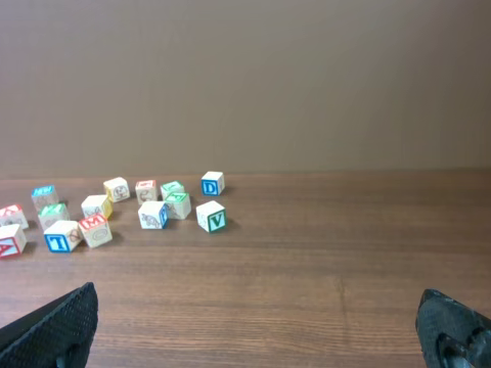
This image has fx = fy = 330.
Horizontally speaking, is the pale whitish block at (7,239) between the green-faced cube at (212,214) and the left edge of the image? yes
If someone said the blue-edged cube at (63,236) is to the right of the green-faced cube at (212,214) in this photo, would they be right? no
